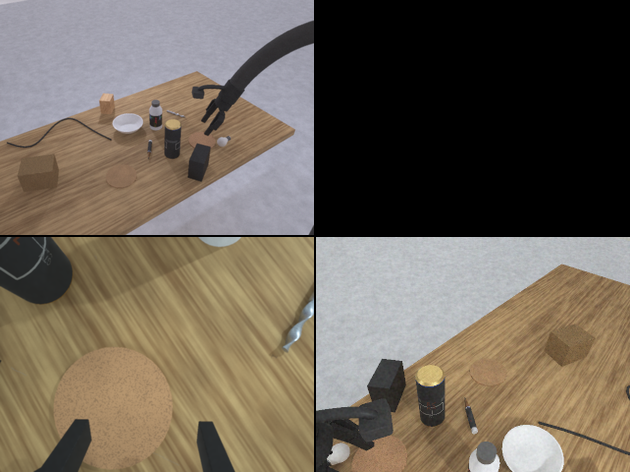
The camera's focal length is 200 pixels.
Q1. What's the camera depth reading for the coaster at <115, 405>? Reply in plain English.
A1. Approximately 15.9 centimeters.

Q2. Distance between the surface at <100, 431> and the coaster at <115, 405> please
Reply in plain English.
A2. roughly 2.3 centimeters

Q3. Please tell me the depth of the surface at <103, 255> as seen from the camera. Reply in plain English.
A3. I'd estimate 17.9 centimeters.

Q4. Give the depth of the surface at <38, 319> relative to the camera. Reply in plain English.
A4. The surface at <38, 319> sits about 17.4 centimeters away.

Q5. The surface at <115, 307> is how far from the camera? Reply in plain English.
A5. I'd say 17.3 centimeters.

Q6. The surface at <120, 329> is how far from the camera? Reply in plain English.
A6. Looks like 17.0 centimeters.

